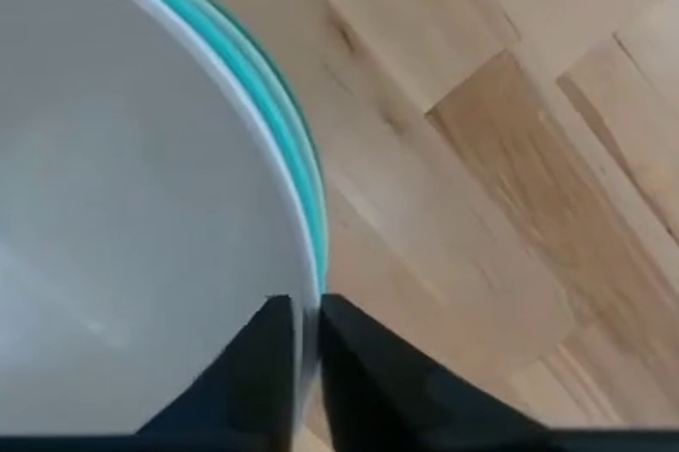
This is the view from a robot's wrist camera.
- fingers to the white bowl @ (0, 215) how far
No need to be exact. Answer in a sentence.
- It's 10 cm.
